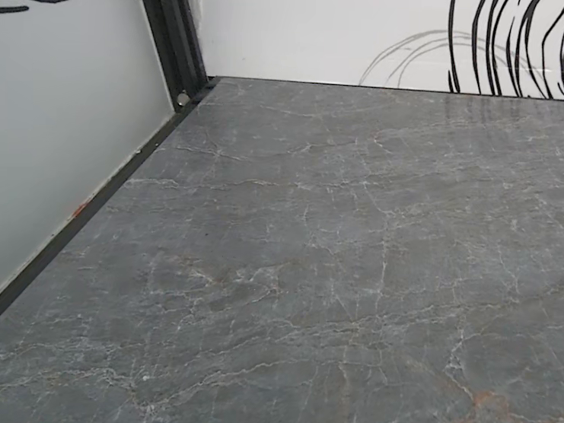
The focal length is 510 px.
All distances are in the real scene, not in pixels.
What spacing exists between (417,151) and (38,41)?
287 mm

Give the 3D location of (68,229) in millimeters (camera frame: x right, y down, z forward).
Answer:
(-140, 9, 411)

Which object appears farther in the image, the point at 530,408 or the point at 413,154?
the point at 413,154

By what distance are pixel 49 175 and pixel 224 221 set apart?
0.160 meters

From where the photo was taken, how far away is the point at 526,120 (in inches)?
15.55

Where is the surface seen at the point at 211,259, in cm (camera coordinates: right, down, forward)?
(-3.8, 2.5, 33.6)

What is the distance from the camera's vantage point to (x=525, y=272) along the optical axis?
0.279 meters

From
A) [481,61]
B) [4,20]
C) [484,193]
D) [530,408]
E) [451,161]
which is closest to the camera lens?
[530,408]

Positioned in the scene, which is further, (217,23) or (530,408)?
(217,23)

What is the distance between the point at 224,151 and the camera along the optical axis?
42.6cm

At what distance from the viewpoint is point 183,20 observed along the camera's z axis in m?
0.533

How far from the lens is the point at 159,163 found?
42.3 centimetres

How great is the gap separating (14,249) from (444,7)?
0.389 meters

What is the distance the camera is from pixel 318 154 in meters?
0.402

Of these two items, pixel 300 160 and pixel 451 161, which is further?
pixel 300 160

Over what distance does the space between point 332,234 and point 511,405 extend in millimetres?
146

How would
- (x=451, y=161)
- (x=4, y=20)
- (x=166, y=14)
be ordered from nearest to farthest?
1. (x=451, y=161)
2. (x=4, y=20)
3. (x=166, y=14)

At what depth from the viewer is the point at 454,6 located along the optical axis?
44.7cm

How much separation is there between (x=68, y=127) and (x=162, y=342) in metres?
0.227

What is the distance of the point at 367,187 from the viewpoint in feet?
1.189

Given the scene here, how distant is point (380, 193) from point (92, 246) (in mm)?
184

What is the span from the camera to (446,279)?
0.288 meters

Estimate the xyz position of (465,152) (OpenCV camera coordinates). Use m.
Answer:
(0.143, -0.042, 0.375)
